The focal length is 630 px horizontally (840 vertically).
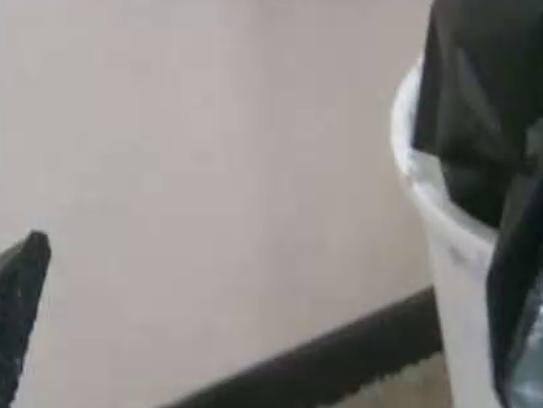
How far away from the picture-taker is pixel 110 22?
436mm

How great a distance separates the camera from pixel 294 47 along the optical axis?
0.477 m

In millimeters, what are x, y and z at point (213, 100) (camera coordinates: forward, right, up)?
(475, -44, 59)

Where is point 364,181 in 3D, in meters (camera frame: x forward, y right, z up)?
(0.535, 0.078, 0.014)

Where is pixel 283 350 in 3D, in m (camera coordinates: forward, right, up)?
(0.581, 0.010, -0.100)

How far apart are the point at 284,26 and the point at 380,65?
8.4 cm

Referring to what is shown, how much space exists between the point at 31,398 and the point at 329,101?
31.5cm

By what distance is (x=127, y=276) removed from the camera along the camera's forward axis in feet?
1.687

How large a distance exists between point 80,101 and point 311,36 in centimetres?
17.4

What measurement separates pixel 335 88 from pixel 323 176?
58 millimetres

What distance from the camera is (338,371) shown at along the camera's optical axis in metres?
0.586

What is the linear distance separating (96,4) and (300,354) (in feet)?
0.966

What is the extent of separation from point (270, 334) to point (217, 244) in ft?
0.301

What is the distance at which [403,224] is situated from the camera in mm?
560

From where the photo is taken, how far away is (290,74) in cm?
48.4

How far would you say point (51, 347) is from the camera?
523 mm

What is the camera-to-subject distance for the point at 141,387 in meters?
0.562

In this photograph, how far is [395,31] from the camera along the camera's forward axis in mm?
492
